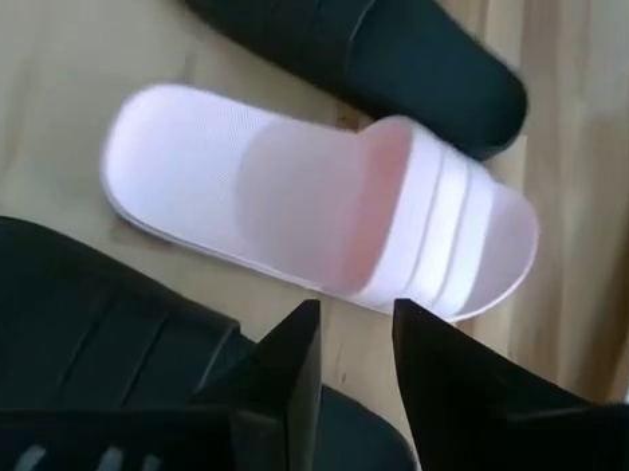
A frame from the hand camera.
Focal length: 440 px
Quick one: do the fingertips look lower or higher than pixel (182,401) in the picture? In the picture, the fingertips appear higher than pixel (182,401).
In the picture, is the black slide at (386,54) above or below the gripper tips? In the picture, the black slide at (386,54) is above the gripper tips.
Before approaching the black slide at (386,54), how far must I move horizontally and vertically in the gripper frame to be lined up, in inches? You'd move 1.1 inches to the right and 2.7 inches up.
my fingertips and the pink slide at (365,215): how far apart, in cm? approx 11.1 centimetres
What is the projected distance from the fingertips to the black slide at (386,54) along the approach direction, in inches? It's 6.8 inches.
